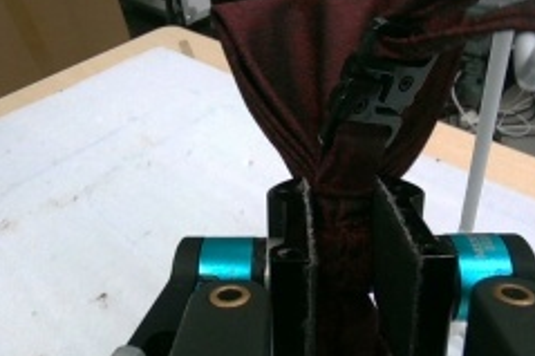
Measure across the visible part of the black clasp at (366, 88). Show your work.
Actual size ≈ 1.3 cm
Opposite edges: (343, 76), (403, 108)
Size in pixels = √((403 - 343)² + (108 - 76)²) = 68 px
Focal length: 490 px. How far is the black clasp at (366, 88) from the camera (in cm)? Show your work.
Distance from the camera = focal length · actual size / size in pixels = 490 · 1.3 / 68 = 9.4 cm
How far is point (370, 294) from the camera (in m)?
0.104
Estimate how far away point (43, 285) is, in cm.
32.5
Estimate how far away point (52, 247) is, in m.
0.352
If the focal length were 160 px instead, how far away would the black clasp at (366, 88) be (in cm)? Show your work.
Distance from the camera = focal length · actual size / size in pixels = 160 · 1.3 / 68 = 3.1 cm
